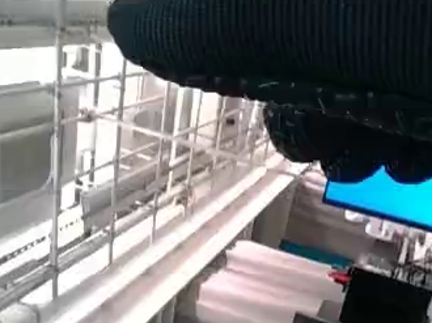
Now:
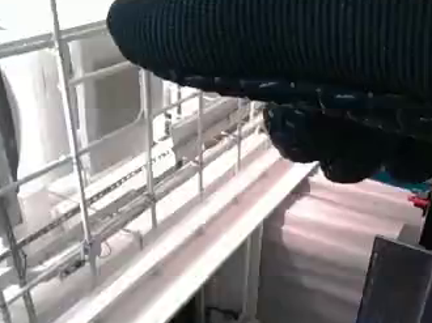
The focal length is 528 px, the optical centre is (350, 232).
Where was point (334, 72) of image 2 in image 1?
on the gripper
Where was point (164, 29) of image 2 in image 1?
on the gripper
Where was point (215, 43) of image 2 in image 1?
on the gripper
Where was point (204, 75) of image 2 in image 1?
on the gripper
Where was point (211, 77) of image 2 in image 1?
on the gripper
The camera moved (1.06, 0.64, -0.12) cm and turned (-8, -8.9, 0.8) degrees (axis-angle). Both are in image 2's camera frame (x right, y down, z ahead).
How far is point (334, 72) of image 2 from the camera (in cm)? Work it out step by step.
In image 1: it moves with the camera, so can't triangulate
Depth ~ 6.6 cm
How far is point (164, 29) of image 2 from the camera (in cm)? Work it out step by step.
In image 1: it moves with the camera, so can't triangulate
Depth ~ 7.4 cm
